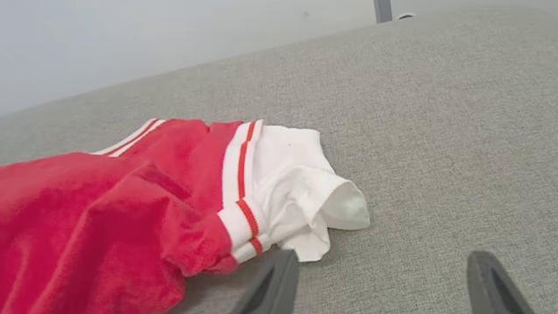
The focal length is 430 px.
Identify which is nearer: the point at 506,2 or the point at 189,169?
the point at 189,169

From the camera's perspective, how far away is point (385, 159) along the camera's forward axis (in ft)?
0.920

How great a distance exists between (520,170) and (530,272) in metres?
0.076

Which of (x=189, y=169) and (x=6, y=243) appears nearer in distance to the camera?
(x=6, y=243)

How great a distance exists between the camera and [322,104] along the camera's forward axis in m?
0.345

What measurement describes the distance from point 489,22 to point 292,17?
310 mm

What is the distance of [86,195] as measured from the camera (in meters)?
0.229

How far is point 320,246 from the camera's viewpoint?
8.63 inches

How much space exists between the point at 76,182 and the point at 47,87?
0.519m

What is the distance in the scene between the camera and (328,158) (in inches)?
11.59

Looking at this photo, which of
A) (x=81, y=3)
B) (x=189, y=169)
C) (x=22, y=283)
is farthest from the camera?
(x=81, y=3)

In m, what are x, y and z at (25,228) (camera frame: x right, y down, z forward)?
(-0.113, 0.033, 0.221)

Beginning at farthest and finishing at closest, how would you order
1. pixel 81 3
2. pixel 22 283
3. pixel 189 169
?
pixel 81 3, pixel 189 169, pixel 22 283

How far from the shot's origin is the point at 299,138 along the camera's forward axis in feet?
0.932

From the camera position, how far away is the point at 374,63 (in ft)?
1.248

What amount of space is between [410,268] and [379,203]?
49mm

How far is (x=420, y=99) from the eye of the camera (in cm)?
32.3

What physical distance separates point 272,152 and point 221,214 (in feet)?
0.243

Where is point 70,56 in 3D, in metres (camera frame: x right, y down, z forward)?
(-0.276, -0.135, 0.663)

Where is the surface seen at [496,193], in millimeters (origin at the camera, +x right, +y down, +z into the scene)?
(129, 22, 237)

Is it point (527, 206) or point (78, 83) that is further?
point (78, 83)

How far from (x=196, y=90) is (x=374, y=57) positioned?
0.538ft

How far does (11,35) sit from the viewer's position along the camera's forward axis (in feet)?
2.105
